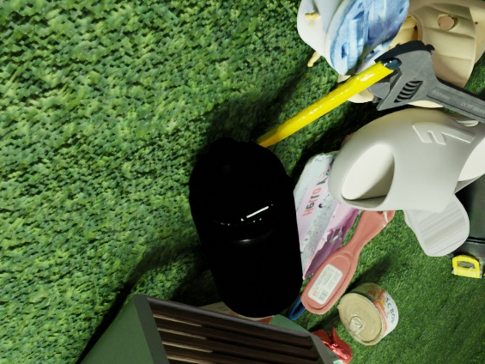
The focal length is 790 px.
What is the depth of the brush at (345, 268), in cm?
90.3
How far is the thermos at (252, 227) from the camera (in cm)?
68.7
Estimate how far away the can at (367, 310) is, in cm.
117.9
